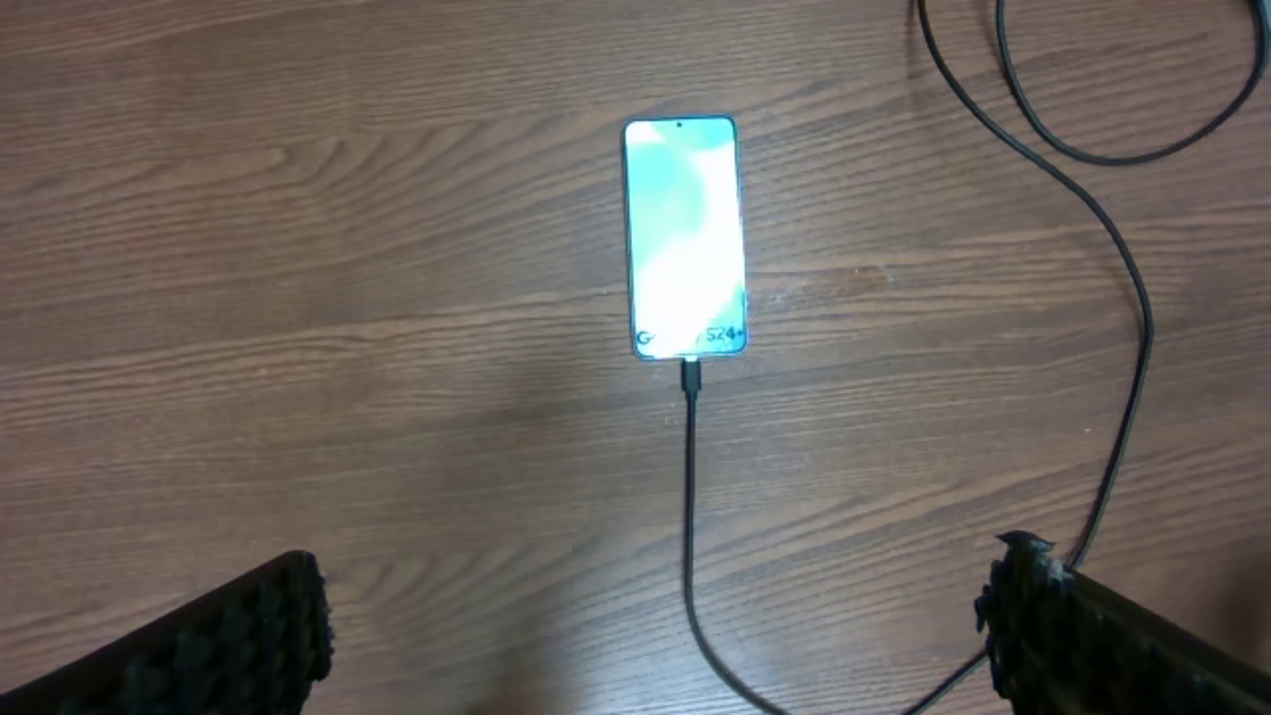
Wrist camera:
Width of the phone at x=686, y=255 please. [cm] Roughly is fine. 7 cm
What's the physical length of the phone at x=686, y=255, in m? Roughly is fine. 0.16 m
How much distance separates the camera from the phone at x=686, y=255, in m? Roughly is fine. 0.42 m
